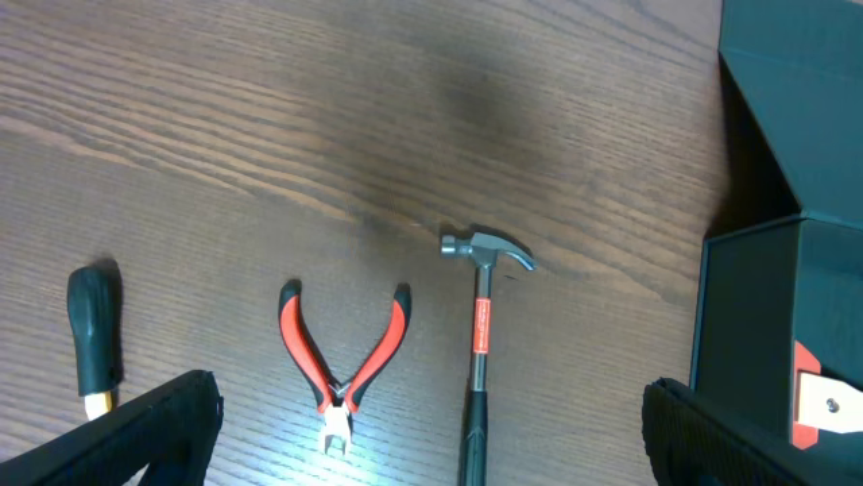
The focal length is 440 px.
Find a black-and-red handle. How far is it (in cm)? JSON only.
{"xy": [382, 355], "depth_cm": 27.9}
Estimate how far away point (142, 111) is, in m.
0.302
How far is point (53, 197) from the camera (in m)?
0.286
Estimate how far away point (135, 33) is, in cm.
31.2
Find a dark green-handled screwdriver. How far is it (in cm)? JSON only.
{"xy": [95, 282], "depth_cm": 26.4}
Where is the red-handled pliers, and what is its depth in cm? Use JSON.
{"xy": [337, 396], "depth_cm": 27.6}
